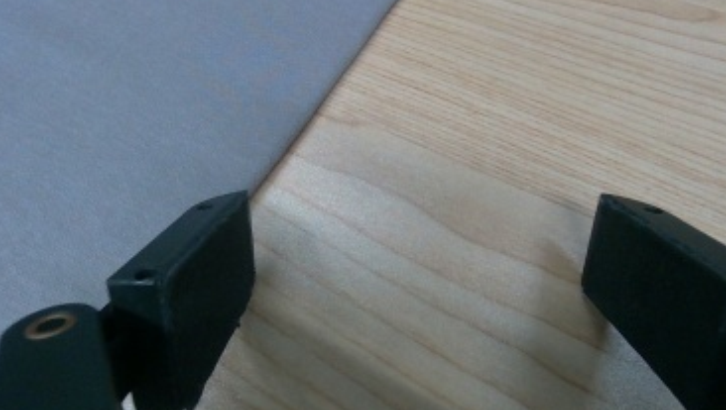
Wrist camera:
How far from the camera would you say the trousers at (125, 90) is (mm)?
132 millimetres
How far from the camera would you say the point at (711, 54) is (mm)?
133 millimetres
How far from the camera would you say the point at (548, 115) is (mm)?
124 millimetres
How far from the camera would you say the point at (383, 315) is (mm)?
100 millimetres
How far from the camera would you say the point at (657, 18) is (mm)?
141 millimetres
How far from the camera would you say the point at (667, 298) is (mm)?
67 millimetres
